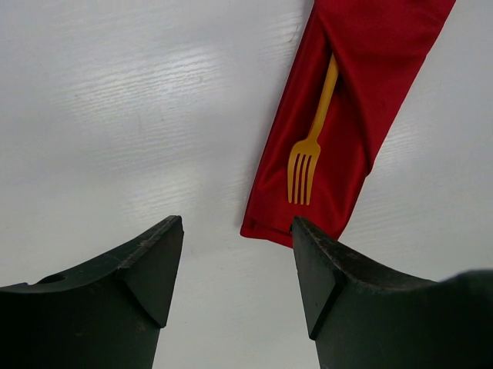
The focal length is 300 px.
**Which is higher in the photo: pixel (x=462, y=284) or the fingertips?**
the fingertips

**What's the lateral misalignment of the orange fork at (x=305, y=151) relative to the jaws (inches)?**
right: 1.9 inches

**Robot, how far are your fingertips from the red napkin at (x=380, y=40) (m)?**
0.150 meters

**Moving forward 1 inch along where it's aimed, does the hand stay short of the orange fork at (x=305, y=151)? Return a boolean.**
true

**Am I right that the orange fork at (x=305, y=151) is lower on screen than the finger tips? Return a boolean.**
false

